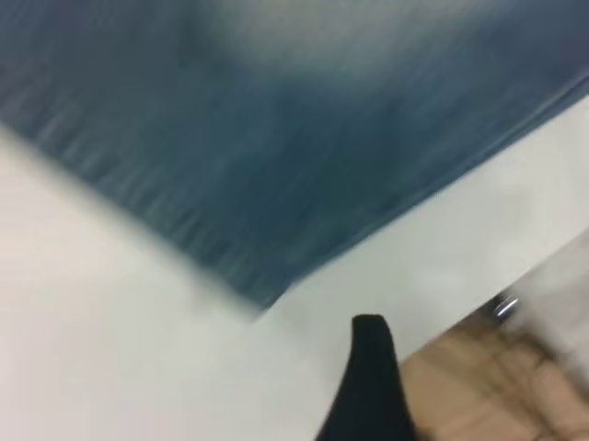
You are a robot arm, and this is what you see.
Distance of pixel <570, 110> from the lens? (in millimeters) I'd estimate 229 mm.
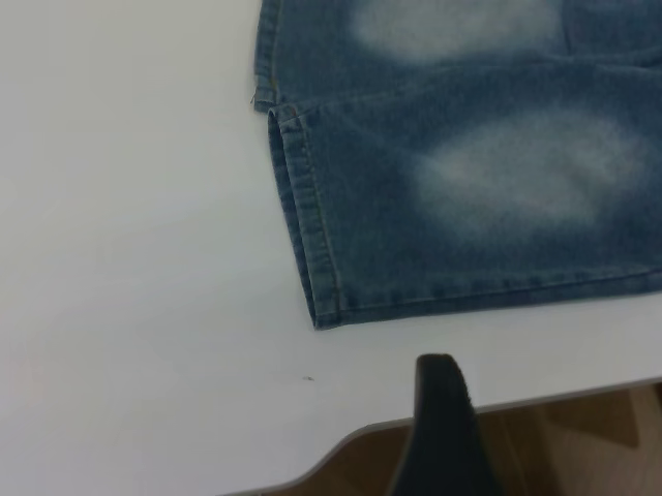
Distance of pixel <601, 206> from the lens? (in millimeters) I'd estimate 440 mm.
